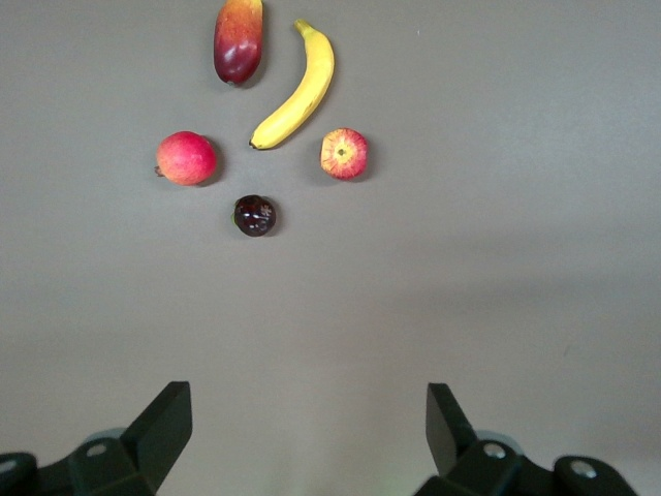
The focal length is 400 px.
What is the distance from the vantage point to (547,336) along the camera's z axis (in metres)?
0.615

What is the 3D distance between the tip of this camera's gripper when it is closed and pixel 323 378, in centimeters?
50.1

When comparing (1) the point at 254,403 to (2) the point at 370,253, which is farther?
(1) the point at 254,403

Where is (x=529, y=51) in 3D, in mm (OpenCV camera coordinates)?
(277, -286, 563)

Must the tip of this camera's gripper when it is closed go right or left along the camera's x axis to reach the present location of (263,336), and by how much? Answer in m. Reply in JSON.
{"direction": "left", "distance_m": 0.101}

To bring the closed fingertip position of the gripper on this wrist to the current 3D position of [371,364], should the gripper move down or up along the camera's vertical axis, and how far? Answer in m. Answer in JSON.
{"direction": "down", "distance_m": 0.116}

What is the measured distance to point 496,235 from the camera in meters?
0.599

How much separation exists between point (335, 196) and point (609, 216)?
1.335 feet

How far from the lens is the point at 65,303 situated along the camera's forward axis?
0.650 metres

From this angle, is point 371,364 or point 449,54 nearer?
point 449,54

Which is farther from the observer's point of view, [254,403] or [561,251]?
[254,403]

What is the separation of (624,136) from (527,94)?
152 mm

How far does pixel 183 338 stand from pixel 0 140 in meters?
0.418

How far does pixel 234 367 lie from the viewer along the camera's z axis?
0.650 m

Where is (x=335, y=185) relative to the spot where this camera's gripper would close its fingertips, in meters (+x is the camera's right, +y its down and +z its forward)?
(0.012, -0.163, 0.439)

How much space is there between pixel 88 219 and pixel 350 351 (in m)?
0.465

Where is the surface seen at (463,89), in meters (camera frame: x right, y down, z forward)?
(0.187, -0.235, 0.575)

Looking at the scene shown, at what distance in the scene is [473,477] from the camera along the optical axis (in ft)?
0.303

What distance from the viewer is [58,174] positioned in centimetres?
62.1

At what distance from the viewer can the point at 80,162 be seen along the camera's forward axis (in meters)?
0.617

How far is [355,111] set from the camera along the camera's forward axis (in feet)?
1.927

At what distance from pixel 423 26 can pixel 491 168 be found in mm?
225

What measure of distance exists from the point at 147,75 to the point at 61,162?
193 millimetres

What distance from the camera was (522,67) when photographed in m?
0.566

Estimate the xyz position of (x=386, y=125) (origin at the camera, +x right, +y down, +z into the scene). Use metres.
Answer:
(0.078, -0.186, 0.587)
